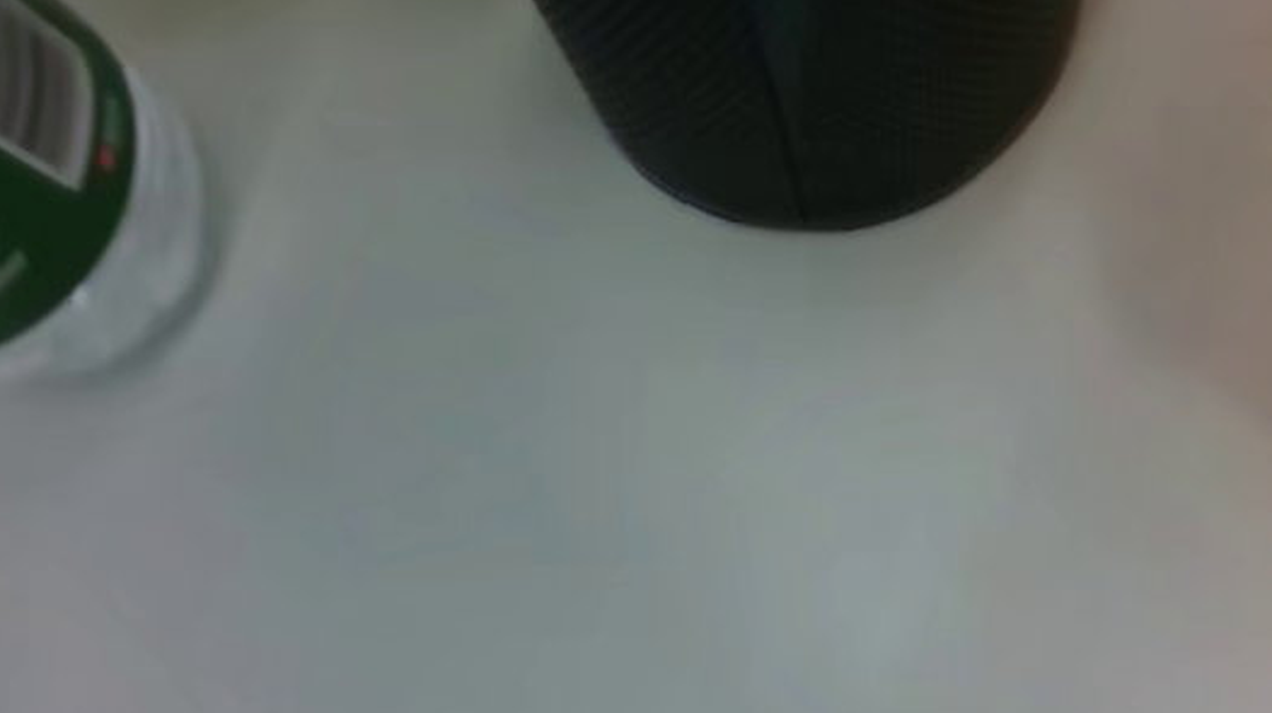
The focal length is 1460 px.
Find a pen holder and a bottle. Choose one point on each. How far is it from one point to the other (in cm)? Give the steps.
Pen holder: pixel (811, 56), depth ≈ 17.1 cm
Bottle: pixel (8, 177), depth ≈ 18.7 cm
Offset across the image ≈ 10.1 cm
Depth offset = 18.7 - 17.1 = 1.6 cm
Total distance = √(offset across the image² + depth offset²) = √(10.1² + 1.6²) = 10.2 cm
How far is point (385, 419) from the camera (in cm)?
23.1
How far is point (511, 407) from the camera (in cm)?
22.8
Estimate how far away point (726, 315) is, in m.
0.225
